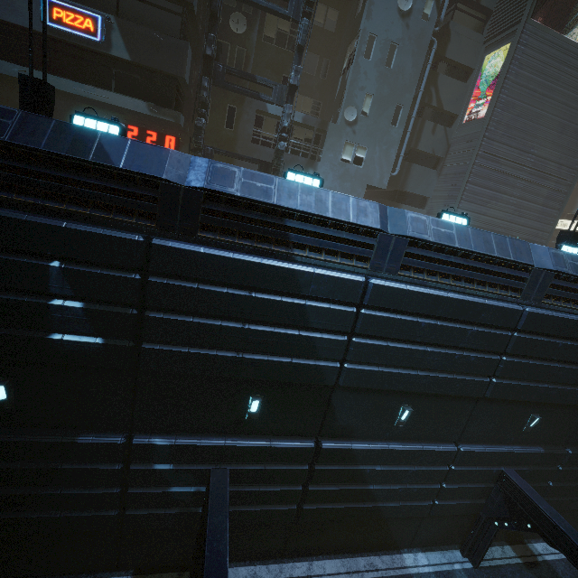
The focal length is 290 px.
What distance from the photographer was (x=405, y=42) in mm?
18000

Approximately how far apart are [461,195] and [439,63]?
964cm

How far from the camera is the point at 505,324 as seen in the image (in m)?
9.86

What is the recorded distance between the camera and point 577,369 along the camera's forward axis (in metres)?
11.3

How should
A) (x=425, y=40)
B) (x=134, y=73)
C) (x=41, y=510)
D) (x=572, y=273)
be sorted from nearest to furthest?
1. (x=41, y=510)
2. (x=572, y=273)
3. (x=134, y=73)
4. (x=425, y=40)

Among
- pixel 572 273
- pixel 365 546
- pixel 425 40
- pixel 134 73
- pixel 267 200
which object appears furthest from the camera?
pixel 425 40

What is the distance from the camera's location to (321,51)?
21.2 m

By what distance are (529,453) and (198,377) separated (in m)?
14.2

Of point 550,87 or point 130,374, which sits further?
point 550,87

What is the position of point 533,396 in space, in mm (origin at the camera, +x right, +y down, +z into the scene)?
(9523, 4207, 11266)

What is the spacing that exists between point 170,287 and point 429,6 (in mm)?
23261

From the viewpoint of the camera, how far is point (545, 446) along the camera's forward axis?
12805 millimetres

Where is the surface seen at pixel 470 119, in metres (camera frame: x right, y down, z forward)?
(48.80, -45.41, 77.50)

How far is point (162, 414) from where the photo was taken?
8.64m

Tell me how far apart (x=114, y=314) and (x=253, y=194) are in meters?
4.68

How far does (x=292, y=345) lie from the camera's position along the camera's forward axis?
852cm

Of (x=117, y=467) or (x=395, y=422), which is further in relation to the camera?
(x=395, y=422)

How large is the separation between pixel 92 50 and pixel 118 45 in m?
1.22

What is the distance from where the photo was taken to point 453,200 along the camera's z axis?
2067cm

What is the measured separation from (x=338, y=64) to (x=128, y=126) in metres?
15.3

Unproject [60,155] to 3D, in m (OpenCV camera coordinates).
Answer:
(-5.17, -3.01, 6.52)

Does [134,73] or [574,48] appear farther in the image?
[574,48]

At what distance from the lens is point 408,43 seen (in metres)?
18.0
